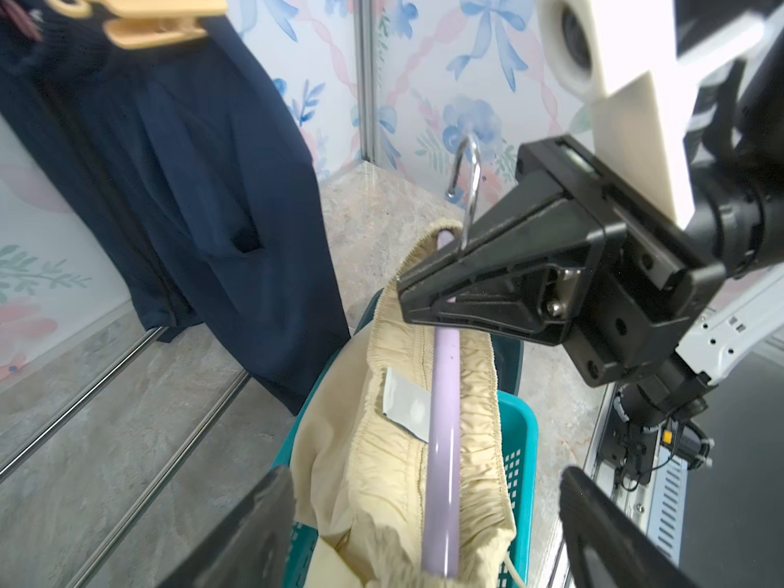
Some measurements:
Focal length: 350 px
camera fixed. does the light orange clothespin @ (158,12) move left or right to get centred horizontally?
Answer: right
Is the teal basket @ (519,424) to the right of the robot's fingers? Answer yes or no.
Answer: yes
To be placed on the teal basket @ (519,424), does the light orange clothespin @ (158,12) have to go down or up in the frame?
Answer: down
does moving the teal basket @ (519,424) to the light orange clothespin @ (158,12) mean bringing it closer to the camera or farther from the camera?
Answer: closer
